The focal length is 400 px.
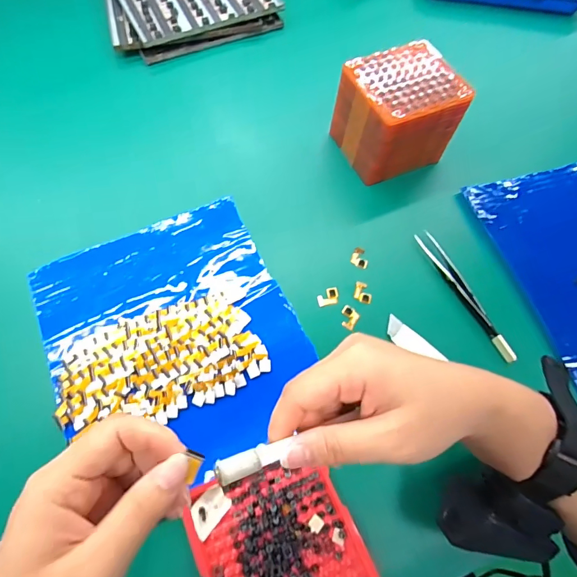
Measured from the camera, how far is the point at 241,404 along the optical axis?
0.30 m

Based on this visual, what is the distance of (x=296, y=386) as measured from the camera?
21.1 centimetres

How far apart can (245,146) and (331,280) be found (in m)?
0.18

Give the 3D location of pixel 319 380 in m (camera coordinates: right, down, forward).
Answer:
(0.015, 0.047, 0.206)

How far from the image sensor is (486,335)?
1.111 feet

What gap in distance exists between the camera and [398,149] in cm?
36.3

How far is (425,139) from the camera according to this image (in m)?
0.37

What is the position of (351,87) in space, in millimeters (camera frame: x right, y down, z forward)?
(56, -182, 366)

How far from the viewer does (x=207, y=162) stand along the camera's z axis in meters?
0.43

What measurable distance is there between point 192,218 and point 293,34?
0.29m

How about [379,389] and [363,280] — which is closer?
[379,389]

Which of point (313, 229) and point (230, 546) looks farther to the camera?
point (313, 229)

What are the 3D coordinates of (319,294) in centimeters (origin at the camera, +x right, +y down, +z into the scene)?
(2.6, 0.5, 34.6)

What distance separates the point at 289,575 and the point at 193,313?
19.5 cm

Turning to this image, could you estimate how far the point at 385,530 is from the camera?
0.907 ft

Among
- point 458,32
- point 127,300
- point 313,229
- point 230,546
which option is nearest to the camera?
point 230,546

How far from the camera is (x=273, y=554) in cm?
25.8

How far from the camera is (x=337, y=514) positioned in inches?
10.69

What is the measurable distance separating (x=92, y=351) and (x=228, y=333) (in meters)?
0.11

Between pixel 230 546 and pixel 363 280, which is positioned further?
pixel 363 280

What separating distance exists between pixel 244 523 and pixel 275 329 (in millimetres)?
139

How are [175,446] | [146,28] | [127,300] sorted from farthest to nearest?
[146,28] → [127,300] → [175,446]

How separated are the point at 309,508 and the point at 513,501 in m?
0.12
